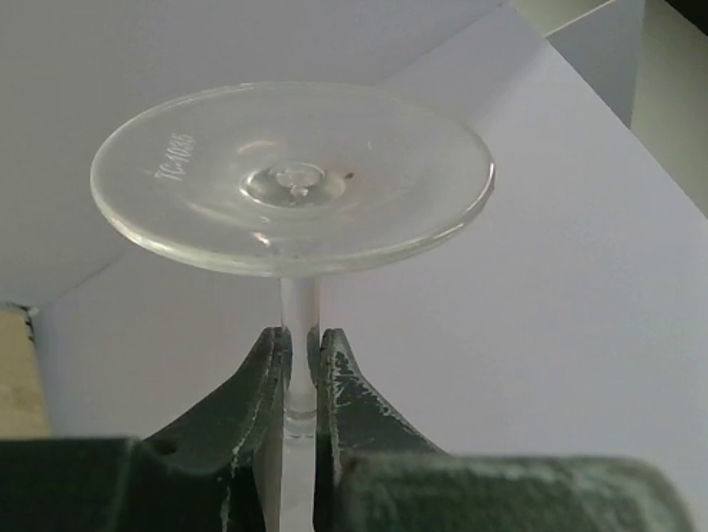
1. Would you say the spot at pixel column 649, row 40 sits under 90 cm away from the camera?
no
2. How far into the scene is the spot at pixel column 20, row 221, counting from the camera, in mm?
757
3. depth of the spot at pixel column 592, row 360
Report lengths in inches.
26.7
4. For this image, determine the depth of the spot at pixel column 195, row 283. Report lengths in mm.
860
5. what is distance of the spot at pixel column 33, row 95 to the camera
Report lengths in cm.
61.6
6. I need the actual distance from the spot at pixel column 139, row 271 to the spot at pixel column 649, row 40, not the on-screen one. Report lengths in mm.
2178
